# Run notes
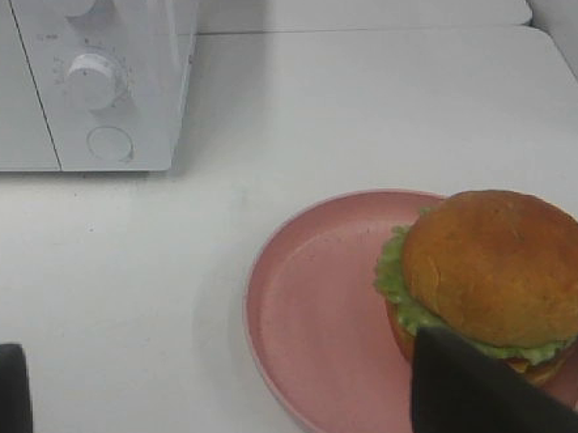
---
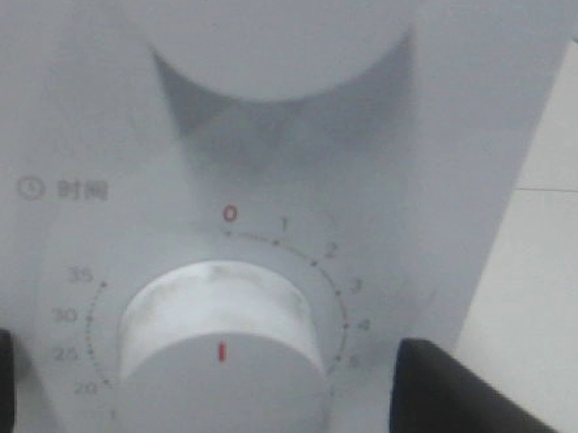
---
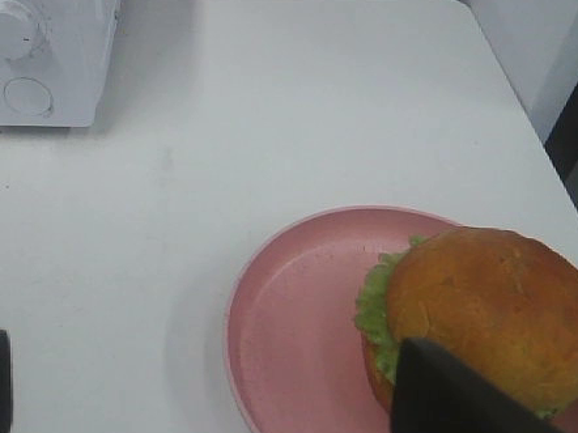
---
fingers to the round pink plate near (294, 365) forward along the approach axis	9.1 in
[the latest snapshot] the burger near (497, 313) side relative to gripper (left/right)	Right
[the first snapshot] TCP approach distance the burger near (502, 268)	8.0 in
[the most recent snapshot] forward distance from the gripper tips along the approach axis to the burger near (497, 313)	6.7 in
